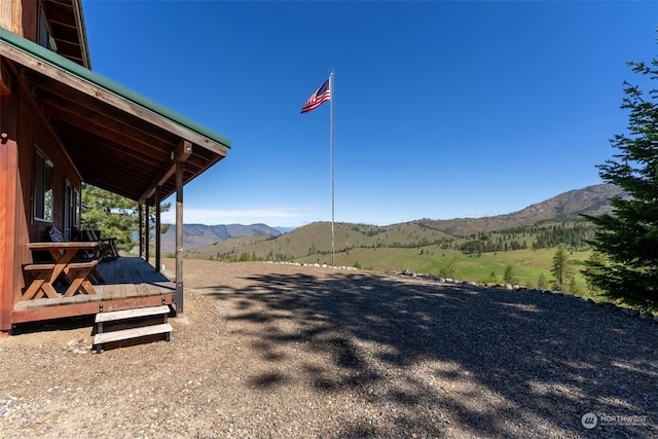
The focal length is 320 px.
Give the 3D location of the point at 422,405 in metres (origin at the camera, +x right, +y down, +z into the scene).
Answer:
(0.83, 1.66, 2.87)

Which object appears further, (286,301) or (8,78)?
(286,301)

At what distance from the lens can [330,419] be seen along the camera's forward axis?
267cm

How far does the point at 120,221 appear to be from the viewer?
18.5m

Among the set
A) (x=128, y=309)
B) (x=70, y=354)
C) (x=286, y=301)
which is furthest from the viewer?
(x=286, y=301)

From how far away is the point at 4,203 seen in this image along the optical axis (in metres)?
3.86

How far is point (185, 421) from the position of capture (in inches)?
102

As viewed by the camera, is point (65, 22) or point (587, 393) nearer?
point (587, 393)

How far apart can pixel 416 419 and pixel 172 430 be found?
1.94 metres

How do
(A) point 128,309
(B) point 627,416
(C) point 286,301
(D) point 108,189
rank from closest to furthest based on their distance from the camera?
(B) point 627,416, (A) point 128,309, (C) point 286,301, (D) point 108,189

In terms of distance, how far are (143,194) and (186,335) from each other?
22.9 feet

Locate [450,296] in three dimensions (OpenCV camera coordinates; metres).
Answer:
(2.73, 1.73, 7.21)

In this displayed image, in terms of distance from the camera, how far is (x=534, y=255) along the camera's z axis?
53375 mm

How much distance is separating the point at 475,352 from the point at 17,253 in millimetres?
5912

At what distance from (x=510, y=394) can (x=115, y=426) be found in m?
3.43

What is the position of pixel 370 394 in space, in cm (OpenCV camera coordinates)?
(40, 166, 305)

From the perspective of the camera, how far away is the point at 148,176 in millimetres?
7871

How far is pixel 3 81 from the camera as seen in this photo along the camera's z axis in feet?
12.0

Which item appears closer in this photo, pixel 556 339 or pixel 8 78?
pixel 8 78

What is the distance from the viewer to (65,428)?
243 cm

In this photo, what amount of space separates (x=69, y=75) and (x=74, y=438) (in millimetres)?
3811

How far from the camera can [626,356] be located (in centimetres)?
404

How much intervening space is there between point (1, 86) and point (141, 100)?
1.41 m
